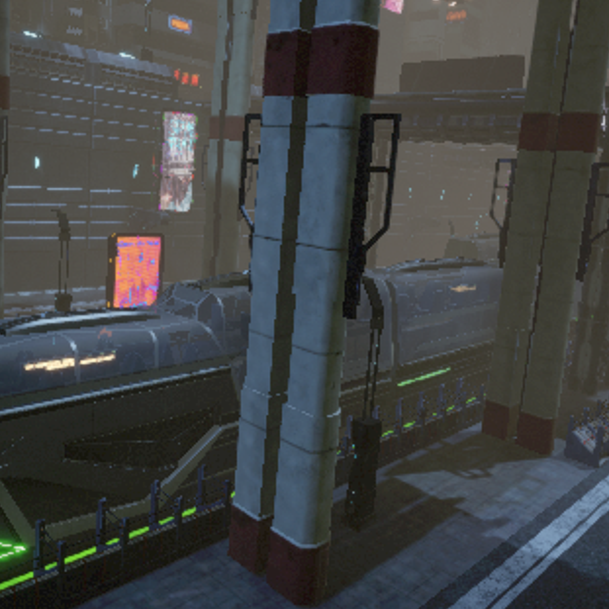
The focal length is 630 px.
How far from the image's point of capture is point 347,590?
12.4m

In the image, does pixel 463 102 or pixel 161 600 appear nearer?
pixel 161 600

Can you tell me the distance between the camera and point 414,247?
6282 cm

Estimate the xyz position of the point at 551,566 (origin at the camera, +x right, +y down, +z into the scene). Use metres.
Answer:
(5.26, 5.54, 13.75)

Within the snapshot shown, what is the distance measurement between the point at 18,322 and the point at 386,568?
8.90m

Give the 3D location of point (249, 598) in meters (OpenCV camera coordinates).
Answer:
(-1.01, 5.37, 11.97)

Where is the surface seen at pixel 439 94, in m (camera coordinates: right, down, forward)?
(6.37, -9.95, 28.91)

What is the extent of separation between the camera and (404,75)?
36.6 metres

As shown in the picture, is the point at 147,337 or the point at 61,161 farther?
the point at 61,161

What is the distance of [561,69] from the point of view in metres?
18.0

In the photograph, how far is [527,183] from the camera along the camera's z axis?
61.1 ft

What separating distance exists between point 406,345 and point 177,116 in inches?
966

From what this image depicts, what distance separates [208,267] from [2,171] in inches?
435

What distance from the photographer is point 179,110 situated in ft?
127

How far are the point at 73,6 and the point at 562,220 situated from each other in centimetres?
4046

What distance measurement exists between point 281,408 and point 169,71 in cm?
3348

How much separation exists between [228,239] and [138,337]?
13619 millimetres

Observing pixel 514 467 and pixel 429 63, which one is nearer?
pixel 514 467

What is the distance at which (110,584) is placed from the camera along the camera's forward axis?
38.8 ft

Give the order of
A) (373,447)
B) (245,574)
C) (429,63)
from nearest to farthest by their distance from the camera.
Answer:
(245,574) → (373,447) → (429,63)

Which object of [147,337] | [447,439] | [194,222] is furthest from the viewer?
[194,222]

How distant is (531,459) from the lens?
19.1 m

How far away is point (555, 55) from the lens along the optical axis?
58.0 feet
